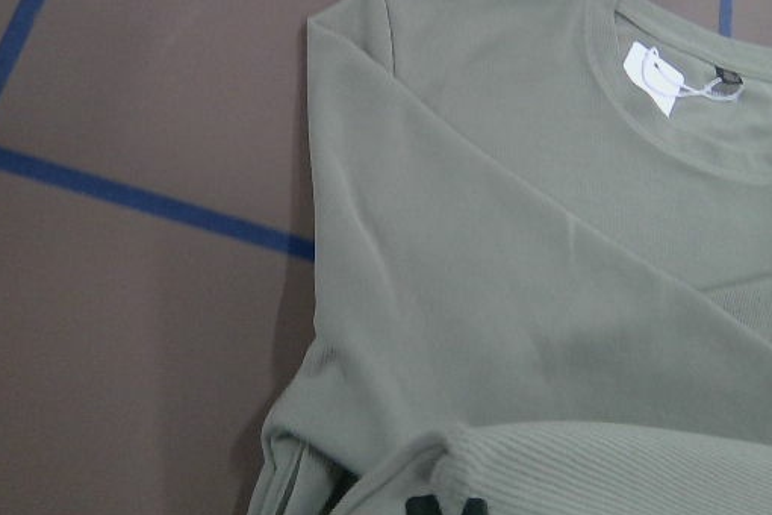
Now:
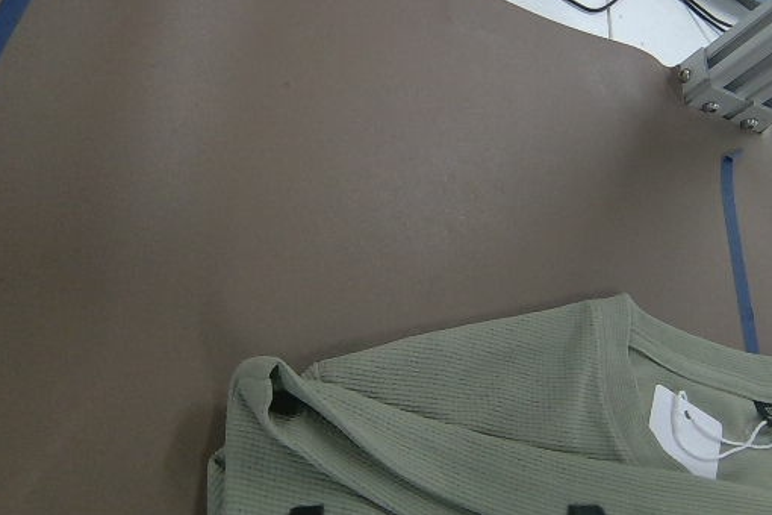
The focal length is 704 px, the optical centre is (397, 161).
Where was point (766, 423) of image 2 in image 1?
[721, 81]
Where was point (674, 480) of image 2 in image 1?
[635, 100]
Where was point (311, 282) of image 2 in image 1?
out of view
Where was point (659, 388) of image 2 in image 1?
[636, 43]
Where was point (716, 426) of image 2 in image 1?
[679, 76]
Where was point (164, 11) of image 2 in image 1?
out of view
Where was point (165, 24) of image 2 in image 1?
out of view
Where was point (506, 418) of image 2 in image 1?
[510, 39]
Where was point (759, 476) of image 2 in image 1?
[707, 114]
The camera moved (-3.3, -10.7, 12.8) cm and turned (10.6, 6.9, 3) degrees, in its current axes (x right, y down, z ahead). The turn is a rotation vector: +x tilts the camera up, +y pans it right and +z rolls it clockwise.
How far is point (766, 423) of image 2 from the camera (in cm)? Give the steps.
Match in image 1: (721, 81)
Lens distortion: small
Corrected for the turn = (721, 81) rotated by (-10.6, -6.9, -3) degrees = (621, 199)
Disparity in y = 199 - 423 = -224 px
Pixels from centre = 199 - 161 = 38 px
Depth = (focal length * move down - pixels from centre * move ahead) / disparity = (704 * (-10.7) - 38 * 12.8) / (-224) = (-7532.8 - 486.4) / (-224) = -8019.2 / (-224) = 35.8 cm
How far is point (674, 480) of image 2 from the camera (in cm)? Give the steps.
Match in image 1: (635, 100)
Lens distortion: small
Corrected for the turn = (635, 100) rotated by (-10.6, -6.9, -3) degrees = (544, 221)
Disparity in y = 221 - 480 = -259 px
Pixels from centre = 221 - 161 = 60 px
Depth = (focal length * move down - pixels from centre * move ahead) / disparity = (704 * (-10.7) - 60 * 12.8) / (-259) = (-7532.8 - 768) / (-259) = -8300.8 / (-259) = 32.0 cm
